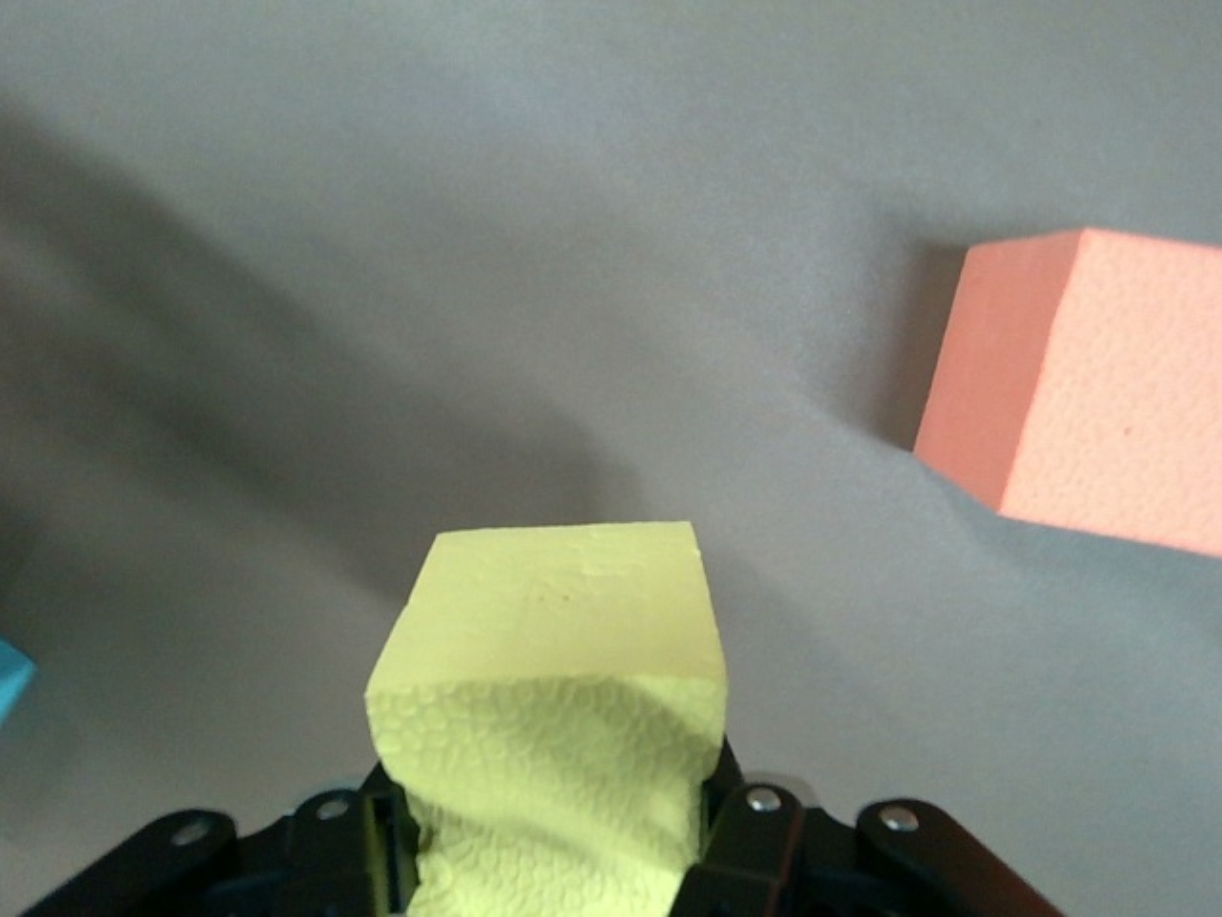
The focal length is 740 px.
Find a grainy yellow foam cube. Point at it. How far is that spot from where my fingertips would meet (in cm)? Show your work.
Where the fingertips would meet: pixel (566, 730), depth ~ 16.4 cm
Grainy yellow foam cube: pixel (545, 698), depth ~ 11.4 cm
Forward = object depth - fingertip depth = 11.4 - 16.4 = -5.0 cm
Right of the fingertips ~ 0.0 cm
Down from the fingertips ~ -2.3 cm
Straight-line distance = sqrt(forward**2 + right**2 + down**2) = sqrt((-5.0)**2 + 0.0**2 + (-2.3)**2) = 5.5 cm
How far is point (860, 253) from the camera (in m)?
0.203
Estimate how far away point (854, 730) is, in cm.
23.6
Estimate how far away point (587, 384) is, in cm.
21.8
